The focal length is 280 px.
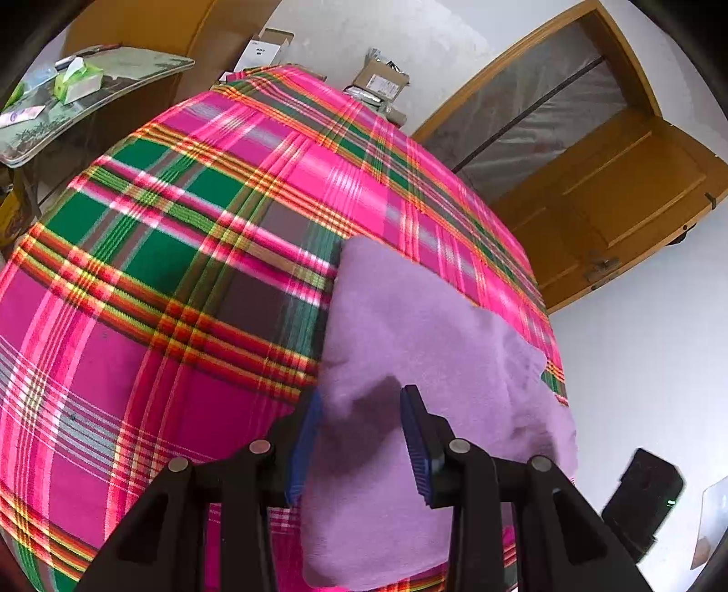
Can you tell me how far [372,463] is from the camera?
4.83 inches

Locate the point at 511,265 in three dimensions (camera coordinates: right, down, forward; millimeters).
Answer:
(316, -113, 518)

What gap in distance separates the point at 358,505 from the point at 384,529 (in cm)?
2.0

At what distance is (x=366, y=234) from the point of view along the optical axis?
24.9 cm

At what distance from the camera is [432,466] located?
70 mm

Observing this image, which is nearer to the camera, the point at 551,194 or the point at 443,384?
the point at 443,384

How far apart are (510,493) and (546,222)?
1.627 metres

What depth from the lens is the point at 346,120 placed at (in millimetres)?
358

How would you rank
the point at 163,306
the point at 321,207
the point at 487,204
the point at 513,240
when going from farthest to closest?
1. the point at 487,204
2. the point at 513,240
3. the point at 321,207
4. the point at 163,306

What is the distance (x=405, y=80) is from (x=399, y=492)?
1.340 m

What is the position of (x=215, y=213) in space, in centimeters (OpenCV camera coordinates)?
(-9.9, -7.2, 16.3)

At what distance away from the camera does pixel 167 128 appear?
15.8cm

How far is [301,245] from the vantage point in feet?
0.649

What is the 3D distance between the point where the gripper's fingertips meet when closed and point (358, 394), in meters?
0.002

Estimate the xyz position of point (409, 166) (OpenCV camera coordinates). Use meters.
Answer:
(0.080, -0.253, 0.407)

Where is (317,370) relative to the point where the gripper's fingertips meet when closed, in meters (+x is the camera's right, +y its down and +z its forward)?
(-0.026, -0.004, 0.033)

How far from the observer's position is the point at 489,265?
1.372 feet

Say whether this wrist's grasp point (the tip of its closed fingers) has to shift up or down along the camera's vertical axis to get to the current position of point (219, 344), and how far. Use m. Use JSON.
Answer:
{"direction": "up", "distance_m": 0.022}

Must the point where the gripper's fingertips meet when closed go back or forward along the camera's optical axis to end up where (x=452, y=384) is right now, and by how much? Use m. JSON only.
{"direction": "forward", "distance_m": 0.031}

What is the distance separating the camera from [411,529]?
0.376ft

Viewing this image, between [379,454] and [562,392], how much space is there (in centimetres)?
50.6

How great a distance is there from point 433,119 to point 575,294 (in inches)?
41.35

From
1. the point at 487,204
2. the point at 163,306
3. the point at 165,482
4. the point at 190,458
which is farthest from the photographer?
the point at 487,204

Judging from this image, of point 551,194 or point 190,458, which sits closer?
point 190,458

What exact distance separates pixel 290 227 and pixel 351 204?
8.5cm

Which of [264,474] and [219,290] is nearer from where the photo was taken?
[264,474]

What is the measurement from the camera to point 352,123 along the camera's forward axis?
0.368 meters
